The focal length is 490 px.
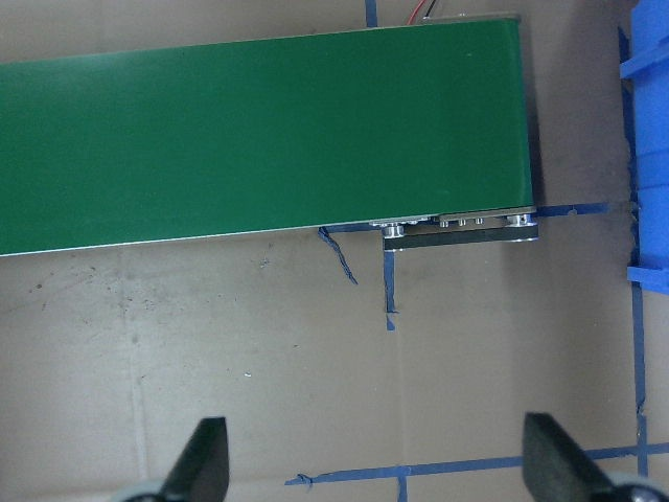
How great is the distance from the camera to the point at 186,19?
451 mm

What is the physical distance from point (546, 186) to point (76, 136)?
1.355 ft

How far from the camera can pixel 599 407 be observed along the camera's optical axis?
0.473 m

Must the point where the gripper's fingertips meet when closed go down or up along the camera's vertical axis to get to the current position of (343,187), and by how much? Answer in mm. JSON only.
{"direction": "up", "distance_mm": 108}

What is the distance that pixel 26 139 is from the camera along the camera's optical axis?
383mm

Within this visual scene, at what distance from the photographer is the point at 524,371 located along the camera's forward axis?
47.0cm

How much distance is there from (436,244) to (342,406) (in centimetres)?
18.5

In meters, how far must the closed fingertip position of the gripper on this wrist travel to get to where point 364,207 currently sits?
0.245

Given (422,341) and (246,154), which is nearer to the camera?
(246,154)

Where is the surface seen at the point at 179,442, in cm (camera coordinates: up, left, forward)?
(-18.4, 15.1, 46.7)

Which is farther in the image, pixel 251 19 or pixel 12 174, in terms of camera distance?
pixel 251 19

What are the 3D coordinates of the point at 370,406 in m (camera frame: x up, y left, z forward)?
(-0.150, -0.033, 0.469)

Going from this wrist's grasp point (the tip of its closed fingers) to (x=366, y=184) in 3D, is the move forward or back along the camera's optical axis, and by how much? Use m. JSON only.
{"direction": "forward", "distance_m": 0.227}

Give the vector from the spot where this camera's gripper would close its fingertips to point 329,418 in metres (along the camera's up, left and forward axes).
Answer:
(-0.104, 0.018, 0.308)

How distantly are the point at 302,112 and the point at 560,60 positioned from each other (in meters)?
0.259

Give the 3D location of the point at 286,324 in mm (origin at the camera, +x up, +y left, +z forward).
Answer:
(-70, 47, 464)

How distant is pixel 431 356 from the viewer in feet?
1.534

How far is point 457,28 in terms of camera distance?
0.385 m

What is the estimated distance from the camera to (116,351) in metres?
0.462

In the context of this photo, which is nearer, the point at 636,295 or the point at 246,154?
the point at 246,154

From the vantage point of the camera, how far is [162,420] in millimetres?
466

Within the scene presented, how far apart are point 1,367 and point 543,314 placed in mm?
521

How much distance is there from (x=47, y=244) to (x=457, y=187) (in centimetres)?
32.8

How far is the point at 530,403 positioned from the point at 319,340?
21.4cm

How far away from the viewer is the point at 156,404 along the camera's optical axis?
465 millimetres
